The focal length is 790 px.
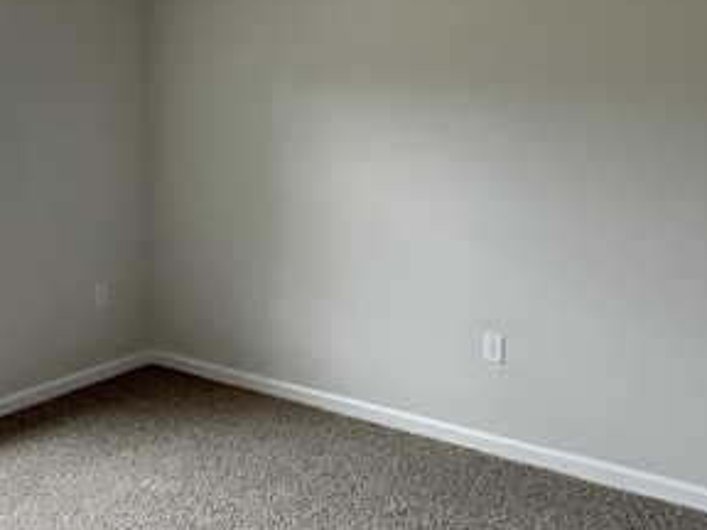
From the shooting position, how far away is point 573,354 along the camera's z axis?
10.4 feet

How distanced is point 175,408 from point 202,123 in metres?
1.40

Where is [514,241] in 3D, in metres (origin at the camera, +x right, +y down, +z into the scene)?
(0.62, -0.11, 3.20)

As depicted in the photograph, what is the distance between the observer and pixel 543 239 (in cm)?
314

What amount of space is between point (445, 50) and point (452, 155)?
43cm

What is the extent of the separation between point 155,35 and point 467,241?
1971 mm

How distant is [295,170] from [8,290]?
143cm

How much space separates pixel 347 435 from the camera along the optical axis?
3512 mm

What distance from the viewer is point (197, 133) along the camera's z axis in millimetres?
3965

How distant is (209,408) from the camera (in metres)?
3.75

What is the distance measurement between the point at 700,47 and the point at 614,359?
45.4 inches

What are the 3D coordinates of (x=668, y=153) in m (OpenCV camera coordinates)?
(1.09, -0.40, 2.86)

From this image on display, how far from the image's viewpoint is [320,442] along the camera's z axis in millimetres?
3423

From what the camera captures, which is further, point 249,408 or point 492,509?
point 249,408

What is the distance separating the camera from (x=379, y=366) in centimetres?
364

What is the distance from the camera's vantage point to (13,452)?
3.18 m

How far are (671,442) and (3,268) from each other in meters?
2.79

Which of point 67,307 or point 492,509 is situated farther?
point 67,307

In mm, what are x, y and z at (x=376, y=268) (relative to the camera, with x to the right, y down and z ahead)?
(93, 4, 3554)

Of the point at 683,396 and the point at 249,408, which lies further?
the point at 249,408

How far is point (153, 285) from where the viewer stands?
4299 millimetres
